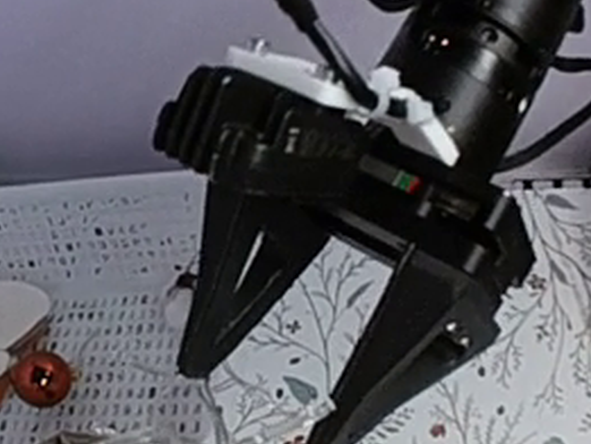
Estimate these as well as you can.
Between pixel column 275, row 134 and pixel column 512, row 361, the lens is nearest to pixel column 275, row 134.
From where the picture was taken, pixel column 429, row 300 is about 0.226 meters away.
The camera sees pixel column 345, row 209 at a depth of 0.240 meters.
